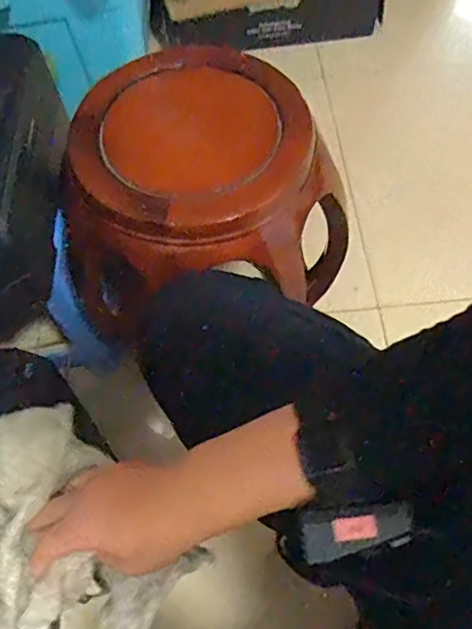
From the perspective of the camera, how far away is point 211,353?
1.963 ft

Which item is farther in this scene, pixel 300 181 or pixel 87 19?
pixel 87 19

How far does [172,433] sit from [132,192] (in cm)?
25.3

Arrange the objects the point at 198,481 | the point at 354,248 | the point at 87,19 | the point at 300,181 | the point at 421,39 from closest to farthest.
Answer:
the point at 198,481
the point at 300,181
the point at 87,19
the point at 354,248
the point at 421,39

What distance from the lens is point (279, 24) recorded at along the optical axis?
124.3cm

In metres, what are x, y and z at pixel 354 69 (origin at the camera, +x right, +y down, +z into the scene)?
(0.289, -0.595, 1.413)

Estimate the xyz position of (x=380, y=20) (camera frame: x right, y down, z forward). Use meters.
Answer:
(0.316, -0.643, 1.269)

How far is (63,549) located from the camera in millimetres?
426

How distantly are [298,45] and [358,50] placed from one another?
0.153m

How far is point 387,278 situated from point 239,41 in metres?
0.604

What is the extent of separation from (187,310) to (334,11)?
92.8 centimetres

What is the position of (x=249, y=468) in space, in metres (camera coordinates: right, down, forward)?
(0.009, 0.100, 0.396)

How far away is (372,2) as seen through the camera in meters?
1.218

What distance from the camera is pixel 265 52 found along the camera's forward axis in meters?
1.288

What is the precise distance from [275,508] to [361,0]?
3.807 ft

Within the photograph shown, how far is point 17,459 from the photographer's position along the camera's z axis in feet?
1.558

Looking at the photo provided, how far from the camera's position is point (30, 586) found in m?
0.446

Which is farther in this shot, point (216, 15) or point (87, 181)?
point (216, 15)

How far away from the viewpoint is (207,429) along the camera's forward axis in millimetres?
582

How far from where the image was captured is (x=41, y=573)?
448 mm

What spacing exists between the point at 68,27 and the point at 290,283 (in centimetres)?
58.8

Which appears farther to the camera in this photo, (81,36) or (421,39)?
(421,39)

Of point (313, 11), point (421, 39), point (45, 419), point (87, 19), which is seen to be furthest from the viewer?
point (421, 39)
